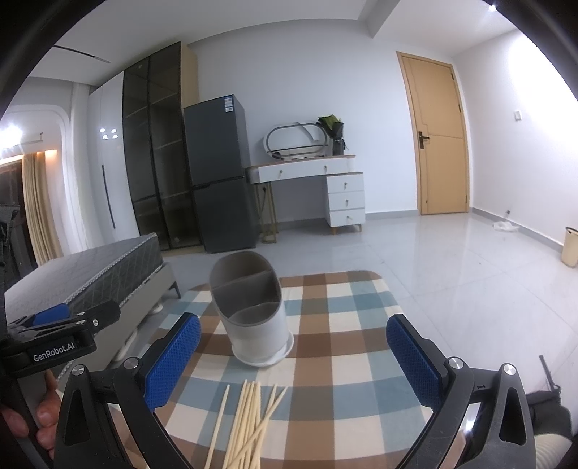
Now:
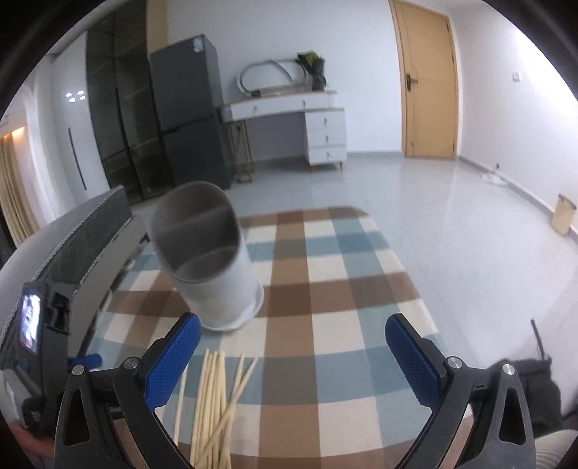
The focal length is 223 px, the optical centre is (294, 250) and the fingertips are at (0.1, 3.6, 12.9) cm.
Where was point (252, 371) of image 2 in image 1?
[283, 396]
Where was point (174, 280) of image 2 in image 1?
[228, 323]
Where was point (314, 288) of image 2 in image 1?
[333, 337]
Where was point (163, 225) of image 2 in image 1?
[219, 281]
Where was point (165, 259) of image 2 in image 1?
[218, 307]
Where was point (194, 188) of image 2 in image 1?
[243, 255]
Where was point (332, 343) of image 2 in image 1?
[347, 377]
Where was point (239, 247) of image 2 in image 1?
[280, 303]
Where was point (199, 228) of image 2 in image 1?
[248, 286]
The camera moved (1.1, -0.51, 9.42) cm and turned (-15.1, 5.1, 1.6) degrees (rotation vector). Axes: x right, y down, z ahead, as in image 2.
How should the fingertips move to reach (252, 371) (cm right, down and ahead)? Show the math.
In image 1: (283, 396)
Lens distortion: too large to triangulate
Depth by eye ~ 23.9 cm
Right of the camera ~ -5.1 cm
Down from the camera ~ 14.7 cm
From the fingertips = (right, down, depth) - fingertips = (-5.1, 14.7, 23.9) - (0.1, 3.6, 12.9) = (-5.2, 11.1, 11.0) cm
Between the fingers? no
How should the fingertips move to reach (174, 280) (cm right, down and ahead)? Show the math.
In image 1: (228, 323)
Lens distortion: too large to triangulate
Depth by eye ~ 22.4 cm
Right of the camera ~ -13.6 cm
Down from the camera ~ 3.4 cm
From the fingertips = (right, down, depth) - fingertips = (-13.6, 3.4, 22.4) - (0.1, 3.6, 12.9) = (-13.7, -0.2, 9.5) cm
Between the fingers? no
